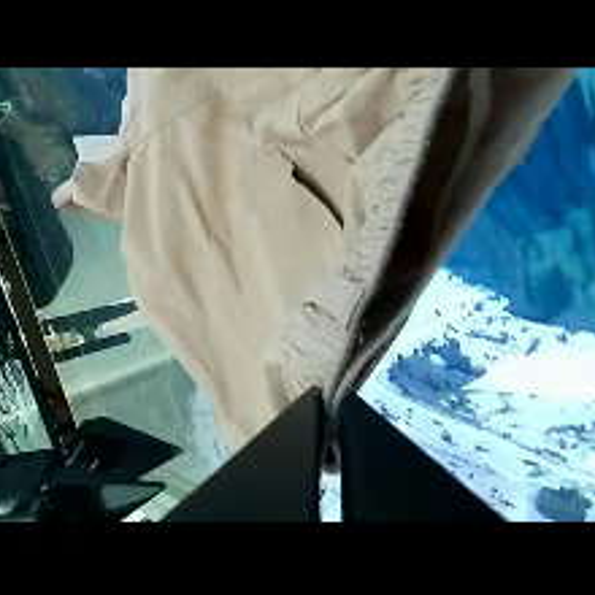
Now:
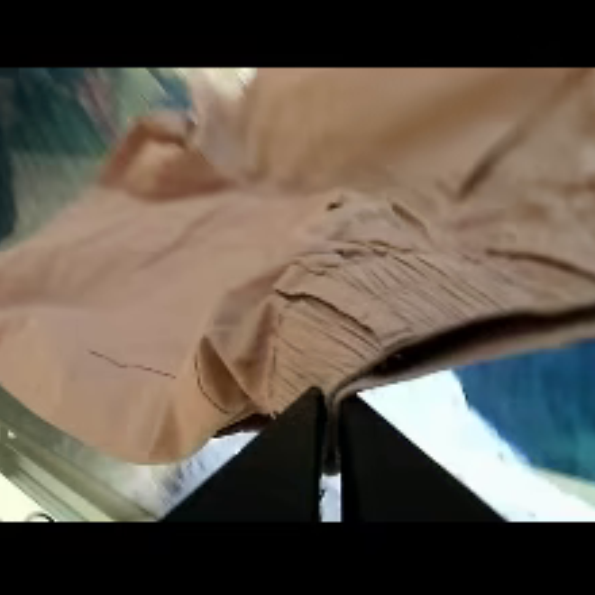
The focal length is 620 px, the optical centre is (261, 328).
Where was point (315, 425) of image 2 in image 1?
on the gripper
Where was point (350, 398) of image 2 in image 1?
on the gripper
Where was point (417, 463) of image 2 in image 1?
on the gripper
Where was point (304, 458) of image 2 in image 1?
on the gripper
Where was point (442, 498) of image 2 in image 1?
on the gripper
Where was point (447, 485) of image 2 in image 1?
on the gripper
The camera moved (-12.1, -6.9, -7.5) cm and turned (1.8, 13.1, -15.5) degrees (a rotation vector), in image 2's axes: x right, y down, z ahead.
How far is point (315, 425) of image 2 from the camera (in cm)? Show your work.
Same point in image 1: it moves with the camera, so can't triangulate
Depth ≈ 13.6 cm
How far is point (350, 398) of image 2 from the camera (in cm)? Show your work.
Same point in image 1: it moves with the camera, so can't triangulate
Depth ≈ 15.1 cm
